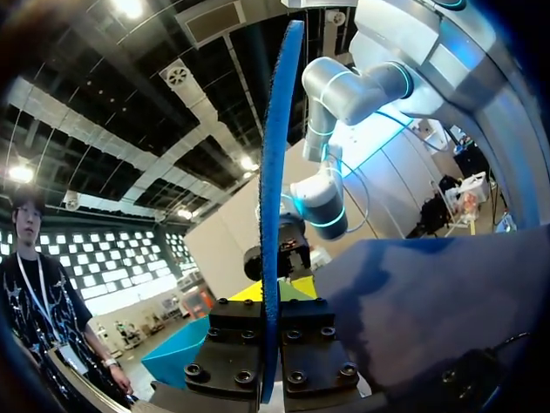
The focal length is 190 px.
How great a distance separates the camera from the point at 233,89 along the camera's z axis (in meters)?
4.788

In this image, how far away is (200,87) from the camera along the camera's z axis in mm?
4075

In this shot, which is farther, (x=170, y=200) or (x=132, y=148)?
(x=170, y=200)

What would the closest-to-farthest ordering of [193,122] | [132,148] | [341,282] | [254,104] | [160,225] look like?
[341,282] → [132,148] → [193,122] → [254,104] → [160,225]

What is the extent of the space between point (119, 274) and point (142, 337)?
2.639 m

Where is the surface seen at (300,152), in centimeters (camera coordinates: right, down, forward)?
(31.2, -67.1, 219.0)

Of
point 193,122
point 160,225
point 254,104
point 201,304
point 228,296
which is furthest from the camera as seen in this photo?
point 160,225

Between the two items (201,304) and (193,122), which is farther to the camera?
(193,122)

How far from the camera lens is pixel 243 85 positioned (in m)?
4.776

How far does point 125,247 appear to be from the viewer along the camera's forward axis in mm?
5874

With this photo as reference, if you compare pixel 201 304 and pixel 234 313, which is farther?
pixel 201 304

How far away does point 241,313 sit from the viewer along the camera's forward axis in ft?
0.235

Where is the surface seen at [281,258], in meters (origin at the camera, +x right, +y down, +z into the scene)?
(0.011, 0.078, 0.271)

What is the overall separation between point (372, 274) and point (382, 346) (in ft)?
1.008

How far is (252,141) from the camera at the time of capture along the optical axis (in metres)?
7.184

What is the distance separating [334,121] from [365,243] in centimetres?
60.4

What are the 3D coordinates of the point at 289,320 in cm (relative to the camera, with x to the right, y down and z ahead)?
(0.7, 4.9, 6.9)

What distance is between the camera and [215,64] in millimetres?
3717

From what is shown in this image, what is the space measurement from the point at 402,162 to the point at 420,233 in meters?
0.981

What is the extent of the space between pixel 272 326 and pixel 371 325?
1.076 ft

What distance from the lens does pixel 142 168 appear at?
4881 mm

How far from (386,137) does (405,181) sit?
90.3cm

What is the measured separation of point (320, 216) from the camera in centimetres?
42.9
